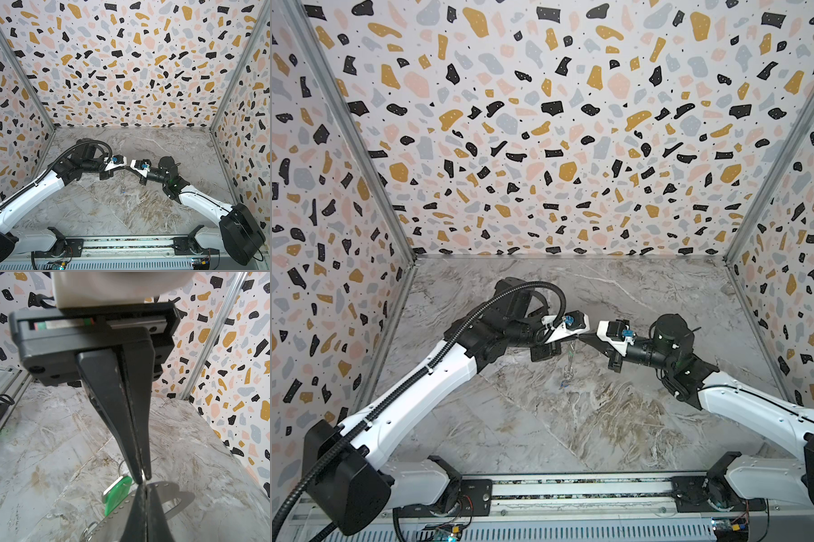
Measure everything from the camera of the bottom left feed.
camera range to the spot at (262, 387)	49cm.
less depth (the spot at (75, 475) vs the spot at (220, 328))	The spot at (75, 475).
est. distance the spot at (163, 406) to the spot at (150, 389)	61cm.
camera-to-spot at (66, 452) distance	39cm.
camera-to-spot at (150, 389) distance	9cm.
viewer distance to the spot at (148, 494)	8cm.
the spot at (163, 406) z distance from camera	69cm.
Euclidean distance the spot at (262, 387) to the spot at (75, 475)	62cm.
